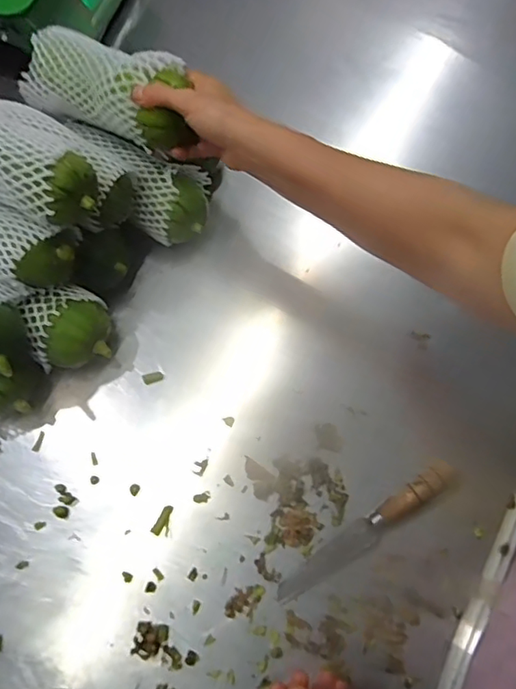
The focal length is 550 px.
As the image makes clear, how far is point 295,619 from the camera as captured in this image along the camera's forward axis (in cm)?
49.7

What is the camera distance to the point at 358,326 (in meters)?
0.59

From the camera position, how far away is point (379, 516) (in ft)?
1.65

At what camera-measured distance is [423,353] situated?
1.900 ft

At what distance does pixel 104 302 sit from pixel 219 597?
316 mm

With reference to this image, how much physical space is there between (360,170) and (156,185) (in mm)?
229

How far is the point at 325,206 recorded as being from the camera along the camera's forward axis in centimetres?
47.9

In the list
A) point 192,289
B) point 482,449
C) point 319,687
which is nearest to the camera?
point 319,687

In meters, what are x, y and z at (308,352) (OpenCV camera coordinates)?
(0.055, 0.008, 0.584)

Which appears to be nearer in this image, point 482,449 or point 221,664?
point 221,664

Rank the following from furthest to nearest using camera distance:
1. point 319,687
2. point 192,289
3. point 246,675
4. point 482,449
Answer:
point 192,289 > point 482,449 > point 246,675 > point 319,687

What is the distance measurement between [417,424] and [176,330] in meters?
0.28

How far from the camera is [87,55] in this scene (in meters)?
0.55

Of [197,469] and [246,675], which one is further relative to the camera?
[197,469]

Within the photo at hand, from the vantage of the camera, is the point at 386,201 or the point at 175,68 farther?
the point at 175,68

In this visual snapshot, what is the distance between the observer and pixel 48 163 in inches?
18.17

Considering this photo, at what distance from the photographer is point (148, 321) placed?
0.61 meters

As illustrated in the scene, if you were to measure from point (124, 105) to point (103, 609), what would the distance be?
471mm

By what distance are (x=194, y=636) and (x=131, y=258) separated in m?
0.38

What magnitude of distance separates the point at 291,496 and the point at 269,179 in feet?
0.99

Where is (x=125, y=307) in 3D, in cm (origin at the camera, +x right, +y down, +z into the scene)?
(-15.0, -4.2, 61.9)

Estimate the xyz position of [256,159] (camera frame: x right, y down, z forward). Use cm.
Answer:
(-0.2, -16.6, 49.2)
